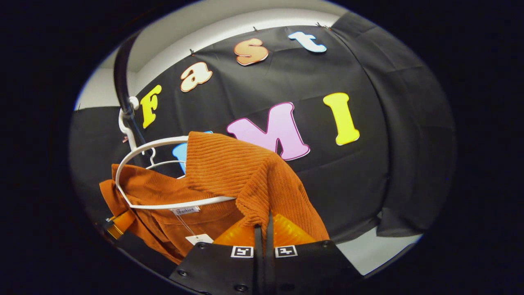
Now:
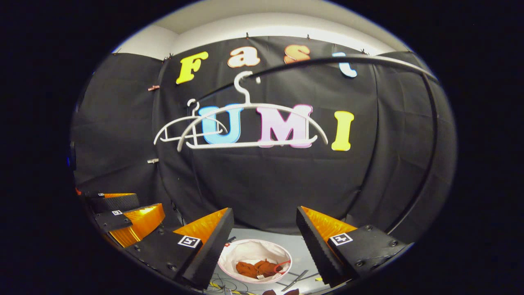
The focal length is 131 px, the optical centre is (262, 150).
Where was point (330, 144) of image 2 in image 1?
[334, 139]
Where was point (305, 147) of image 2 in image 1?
[303, 155]
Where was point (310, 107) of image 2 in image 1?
[289, 104]
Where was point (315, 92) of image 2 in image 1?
[288, 84]
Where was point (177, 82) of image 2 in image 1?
[143, 126]
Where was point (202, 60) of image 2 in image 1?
[158, 95]
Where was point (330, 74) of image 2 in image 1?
[297, 57]
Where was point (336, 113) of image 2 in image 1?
[325, 99]
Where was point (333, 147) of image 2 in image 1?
[338, 142]
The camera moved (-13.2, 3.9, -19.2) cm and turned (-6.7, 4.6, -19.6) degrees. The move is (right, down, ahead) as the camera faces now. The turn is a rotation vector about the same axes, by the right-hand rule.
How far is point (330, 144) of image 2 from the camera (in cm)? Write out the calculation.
In image 1: (334, 139)
Lens distortion: too large to triangulate
Depth by eye ≈ 85.5 cm
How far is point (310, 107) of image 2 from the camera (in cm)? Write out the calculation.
In image 1: (289, 104)
Lens distortion: too large to triangulate
Depth by eye ≈ 81.4 cm
